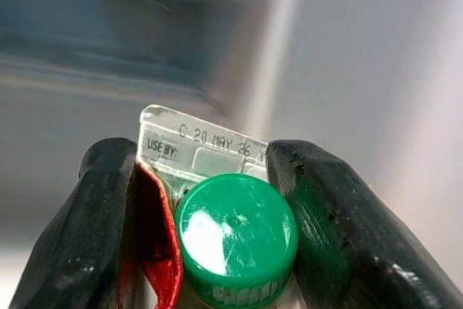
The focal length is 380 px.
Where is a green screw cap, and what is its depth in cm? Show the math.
Location: (236, 240)
Opposite edges: (183, 254), (297, 231)
Size in pixels = √((297 - 183)² + (254 - 231)²) = 116 px
True size ≈ 2.3 cm
Distance from the camera = focal length · true size / size in pixels = 380 · 2.3 / 116 = 7.5 cm
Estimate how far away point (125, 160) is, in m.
0.079
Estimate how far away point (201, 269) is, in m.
0.069
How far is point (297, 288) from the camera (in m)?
0.077
